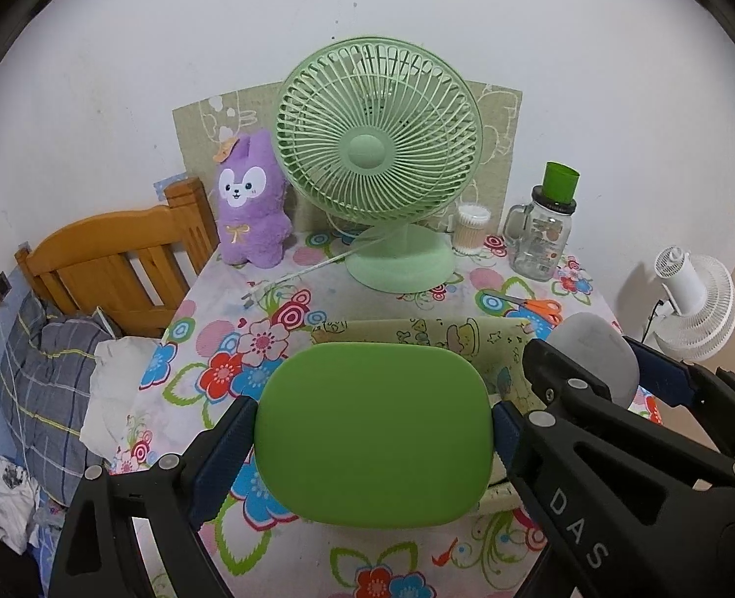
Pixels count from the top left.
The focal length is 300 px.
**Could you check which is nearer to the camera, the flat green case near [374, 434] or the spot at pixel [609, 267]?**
The flat green case near [374, 434]

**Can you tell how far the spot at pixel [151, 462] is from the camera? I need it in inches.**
Roughly 9.4 in

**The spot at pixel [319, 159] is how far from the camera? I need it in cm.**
Roughly 27.5 cm

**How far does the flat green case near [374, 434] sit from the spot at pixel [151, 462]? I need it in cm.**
Roughly 31.5 cm

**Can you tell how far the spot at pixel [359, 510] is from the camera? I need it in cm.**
Roughly 8.5 cm

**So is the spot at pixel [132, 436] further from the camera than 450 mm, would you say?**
Nope

